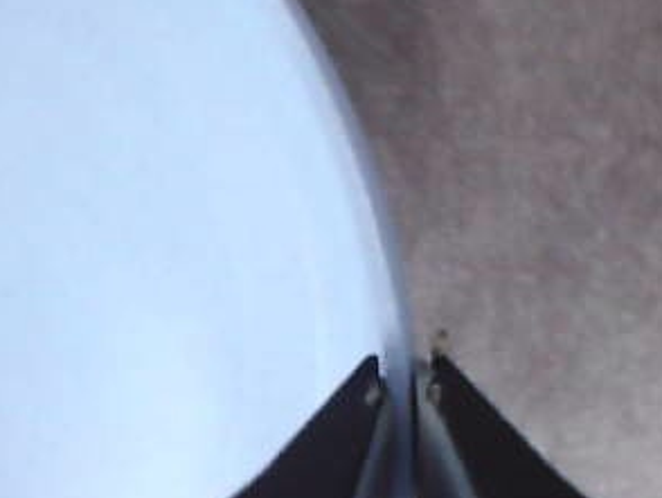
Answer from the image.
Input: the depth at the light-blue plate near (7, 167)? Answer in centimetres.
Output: 19.7 cm
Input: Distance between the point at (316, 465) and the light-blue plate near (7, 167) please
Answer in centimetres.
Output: 11.9 cm
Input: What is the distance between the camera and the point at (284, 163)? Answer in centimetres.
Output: 15.8 cm
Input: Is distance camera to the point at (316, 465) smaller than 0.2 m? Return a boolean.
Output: true
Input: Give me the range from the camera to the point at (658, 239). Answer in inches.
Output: 9.4 in
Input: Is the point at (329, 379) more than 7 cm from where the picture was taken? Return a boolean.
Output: true
